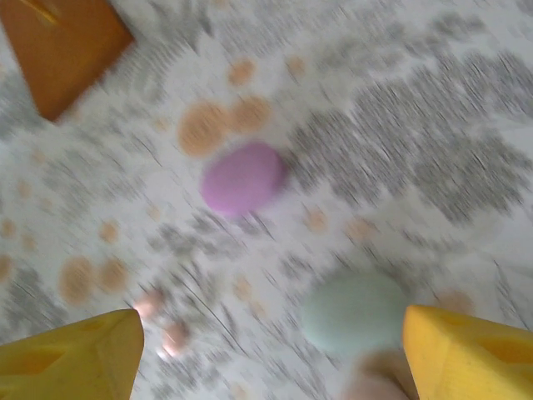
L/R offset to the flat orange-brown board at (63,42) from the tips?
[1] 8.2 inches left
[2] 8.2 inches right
[1]
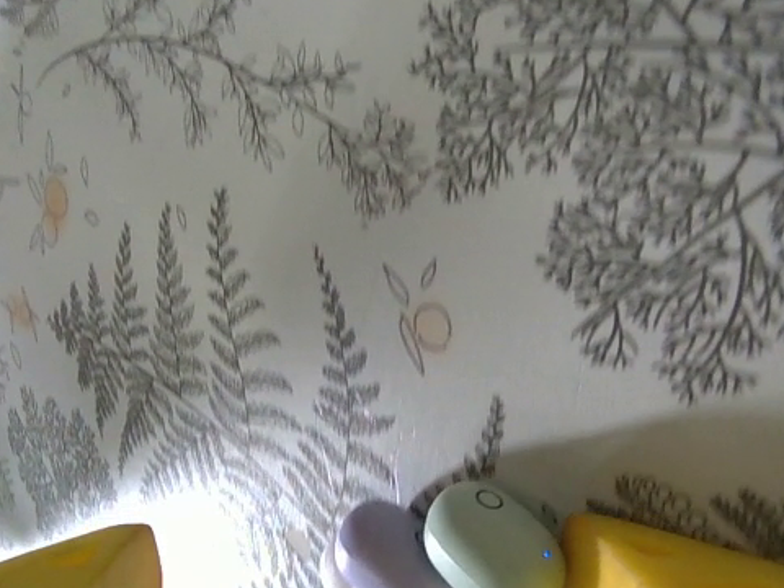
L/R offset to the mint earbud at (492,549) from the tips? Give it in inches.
0.7 inches right
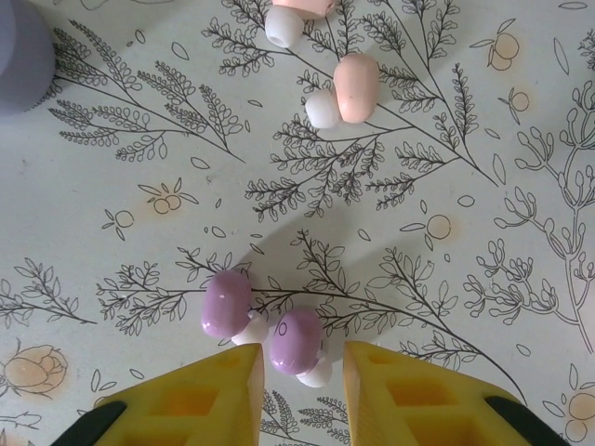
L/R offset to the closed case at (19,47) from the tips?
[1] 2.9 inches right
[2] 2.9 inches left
[2]
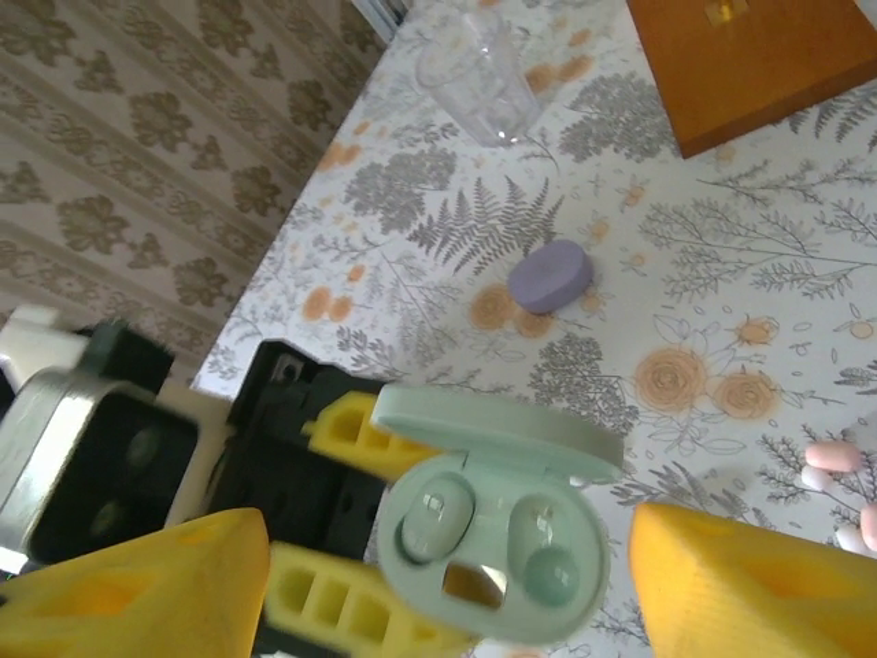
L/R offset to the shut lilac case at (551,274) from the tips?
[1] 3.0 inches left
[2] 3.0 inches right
[2]
